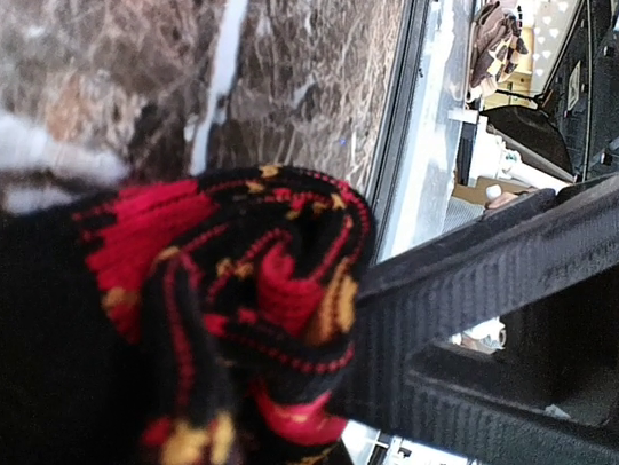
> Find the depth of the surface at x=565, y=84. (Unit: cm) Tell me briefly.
In this image, the depth of the surface at x=565, y=84 is roughly 290.7cm.
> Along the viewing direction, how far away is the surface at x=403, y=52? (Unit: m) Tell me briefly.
The surface at x=403, y=52 appears at a camera distance of 0.154m.
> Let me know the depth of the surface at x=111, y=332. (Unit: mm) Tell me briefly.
Relative to the camera, the surface at x=111, y=332 sits at a depth of 44mm.
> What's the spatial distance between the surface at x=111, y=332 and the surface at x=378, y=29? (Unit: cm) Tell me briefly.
Going straight from the surface at x=111, y=332 to the surface at x=378, y=29 covers 12.1cm.
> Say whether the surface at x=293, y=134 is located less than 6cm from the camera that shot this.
no
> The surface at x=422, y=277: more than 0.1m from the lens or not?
no
